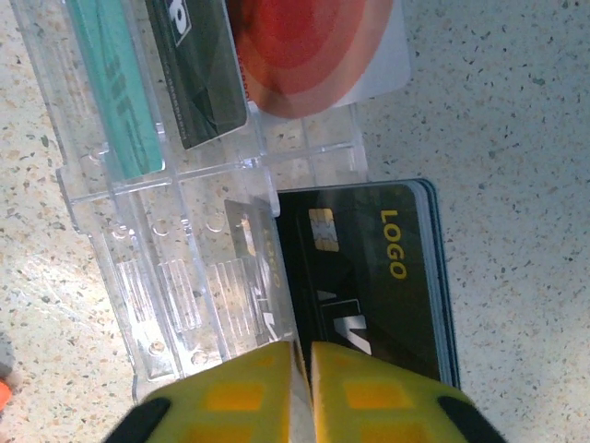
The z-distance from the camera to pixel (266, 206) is 9.8 cm.
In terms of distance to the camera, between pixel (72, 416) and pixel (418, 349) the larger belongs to pixel (72, 416).
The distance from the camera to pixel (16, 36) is 15.2 cm.
